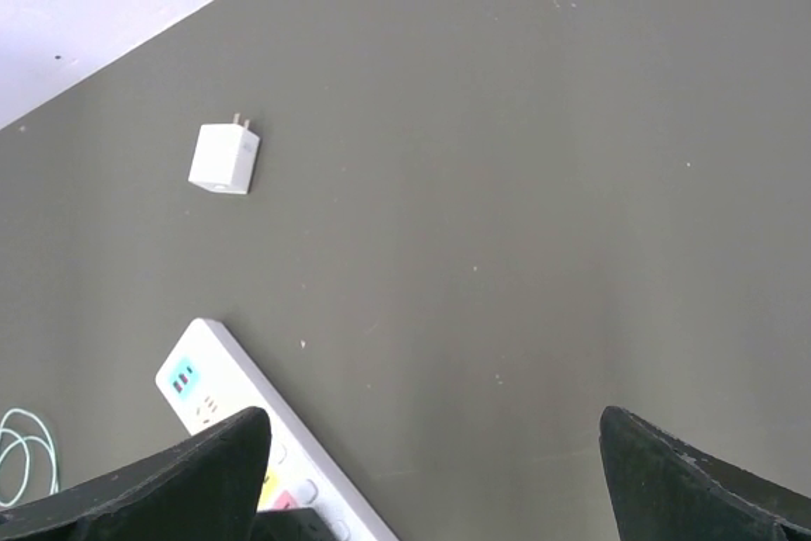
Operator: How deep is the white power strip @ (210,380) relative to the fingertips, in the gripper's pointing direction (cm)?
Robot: 20.3 cm
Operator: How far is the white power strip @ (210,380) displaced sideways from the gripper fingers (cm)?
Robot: 20.4 cm to the left
